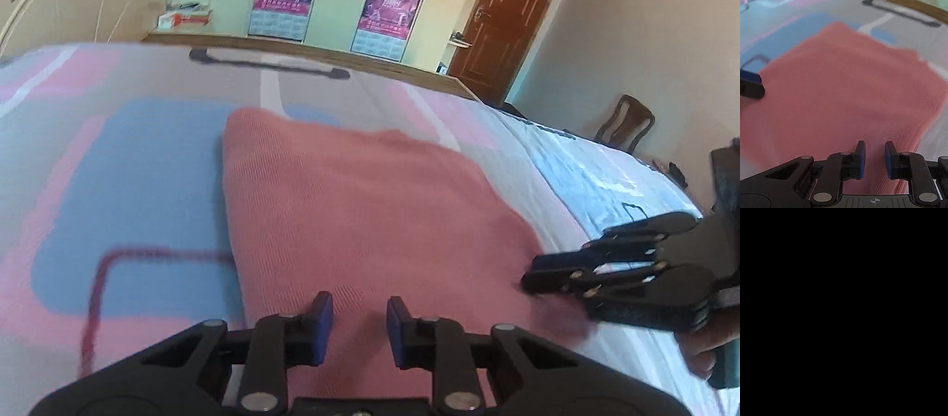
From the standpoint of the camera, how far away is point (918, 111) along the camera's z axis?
0.553 feet

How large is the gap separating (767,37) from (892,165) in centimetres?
37.8

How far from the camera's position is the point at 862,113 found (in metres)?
0.171

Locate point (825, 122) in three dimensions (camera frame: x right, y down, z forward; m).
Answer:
(-0.018, 0.018, 0.168)

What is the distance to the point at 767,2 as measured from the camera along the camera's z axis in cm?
50.6

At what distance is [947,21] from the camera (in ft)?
4.300

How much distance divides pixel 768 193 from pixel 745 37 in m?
0.427

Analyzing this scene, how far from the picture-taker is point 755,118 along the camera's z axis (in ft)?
0.573

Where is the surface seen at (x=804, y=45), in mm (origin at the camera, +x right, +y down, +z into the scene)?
(-61, -86, 254)

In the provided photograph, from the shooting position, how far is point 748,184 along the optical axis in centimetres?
6.1

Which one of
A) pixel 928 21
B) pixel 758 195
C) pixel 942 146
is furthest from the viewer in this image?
pixel 928 21

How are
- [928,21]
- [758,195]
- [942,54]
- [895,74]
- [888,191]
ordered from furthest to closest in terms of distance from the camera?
1. [928,21]
2. [942,54]
3. [895,74]
4. [888,191]
5. [758,195]

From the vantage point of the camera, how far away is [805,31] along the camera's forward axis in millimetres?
362

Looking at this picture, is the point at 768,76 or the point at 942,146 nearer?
the point at 942,146

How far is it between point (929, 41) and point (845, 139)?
29.1cm

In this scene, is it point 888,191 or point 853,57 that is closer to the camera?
point 888,191

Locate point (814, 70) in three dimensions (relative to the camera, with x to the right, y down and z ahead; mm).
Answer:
(-36, -40, 210)

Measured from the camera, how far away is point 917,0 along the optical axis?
64.93 inches

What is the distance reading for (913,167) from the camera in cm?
7.6

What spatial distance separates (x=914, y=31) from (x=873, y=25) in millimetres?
94

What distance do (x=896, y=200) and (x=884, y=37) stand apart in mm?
331

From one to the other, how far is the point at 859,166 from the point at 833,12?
43.1cm

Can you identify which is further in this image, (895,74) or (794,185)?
(895,74)
